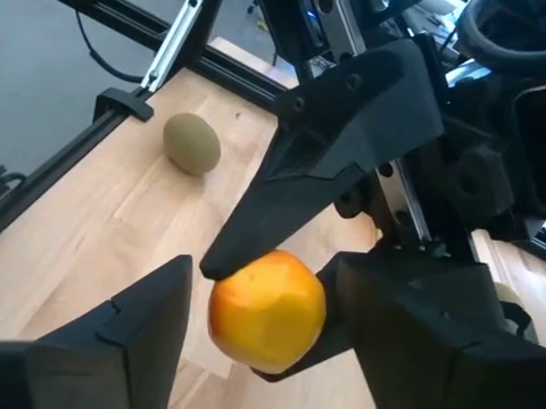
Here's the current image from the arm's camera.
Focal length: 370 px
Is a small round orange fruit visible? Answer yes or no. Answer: yes
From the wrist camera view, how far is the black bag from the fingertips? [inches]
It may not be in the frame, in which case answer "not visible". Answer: not visible
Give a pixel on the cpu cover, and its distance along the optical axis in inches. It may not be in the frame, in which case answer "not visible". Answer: not visible
